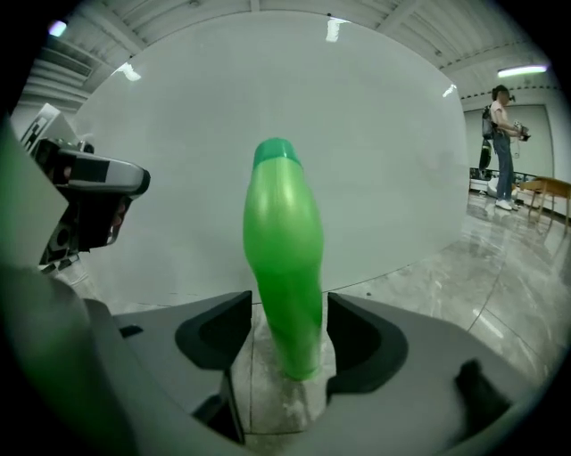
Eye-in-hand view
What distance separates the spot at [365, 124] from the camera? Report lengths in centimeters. approximately 18.0 cm
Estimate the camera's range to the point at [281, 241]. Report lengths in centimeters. approximately 6.5 cm
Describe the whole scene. A gripper with dark fingertips has a green, bottle-shaped object between its fingers, in front of a large, plain white panel. Another mechanical device is on the left, and a person stands near a wooden table on the right. The room has a shiny tiled floor and a pale ceiling with bright lights.
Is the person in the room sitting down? No, they're standing.
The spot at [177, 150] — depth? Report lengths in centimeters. approximately 17.4 cm
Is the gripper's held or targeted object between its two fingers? Yes, an object is positioned between the two dark fingertips.
